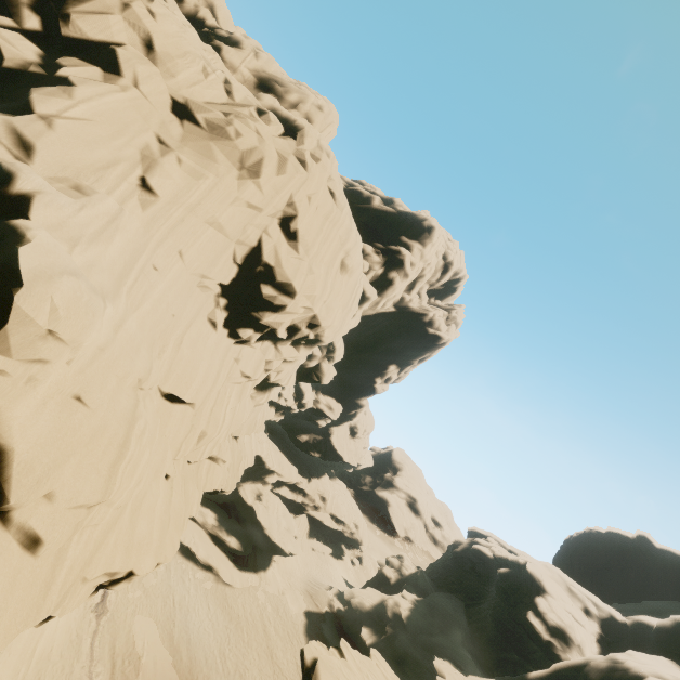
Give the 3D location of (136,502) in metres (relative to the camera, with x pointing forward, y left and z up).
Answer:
(9.76, 5.68, -4.55)

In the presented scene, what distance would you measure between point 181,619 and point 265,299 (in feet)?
92.1

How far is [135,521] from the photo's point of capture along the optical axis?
9.49m

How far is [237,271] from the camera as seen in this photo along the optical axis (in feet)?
52.6

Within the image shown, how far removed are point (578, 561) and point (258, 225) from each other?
67.4 metres

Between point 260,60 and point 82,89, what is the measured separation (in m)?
21.9

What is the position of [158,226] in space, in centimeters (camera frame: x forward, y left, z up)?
(1139, 596, 373)

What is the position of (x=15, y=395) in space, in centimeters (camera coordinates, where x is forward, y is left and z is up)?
(583, 543, -93)

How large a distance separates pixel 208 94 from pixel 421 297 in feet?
117

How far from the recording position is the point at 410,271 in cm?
3932

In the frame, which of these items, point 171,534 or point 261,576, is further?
point 261,576

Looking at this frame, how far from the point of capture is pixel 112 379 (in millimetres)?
8105

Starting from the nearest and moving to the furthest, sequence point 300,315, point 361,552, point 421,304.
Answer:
point 300,315, point 421,304, point 361,552

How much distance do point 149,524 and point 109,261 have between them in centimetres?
742

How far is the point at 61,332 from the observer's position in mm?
5469

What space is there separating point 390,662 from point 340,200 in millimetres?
36384

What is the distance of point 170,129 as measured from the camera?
12989 millimetres

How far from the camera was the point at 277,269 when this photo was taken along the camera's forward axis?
1688 cm

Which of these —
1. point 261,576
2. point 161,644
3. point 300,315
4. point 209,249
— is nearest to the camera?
point 209,249

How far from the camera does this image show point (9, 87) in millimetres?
9881

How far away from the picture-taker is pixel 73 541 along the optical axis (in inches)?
273

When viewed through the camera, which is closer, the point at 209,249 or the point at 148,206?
the point at 148,206

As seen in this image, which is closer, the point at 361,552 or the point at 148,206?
the point at 148,206
